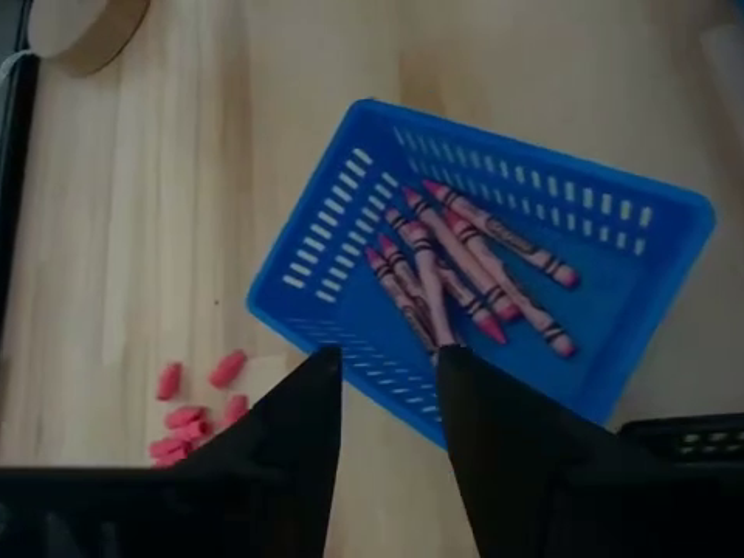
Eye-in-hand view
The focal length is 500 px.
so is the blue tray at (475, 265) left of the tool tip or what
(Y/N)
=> N
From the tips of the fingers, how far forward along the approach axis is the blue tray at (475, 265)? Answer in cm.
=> It's 13 centimeters.
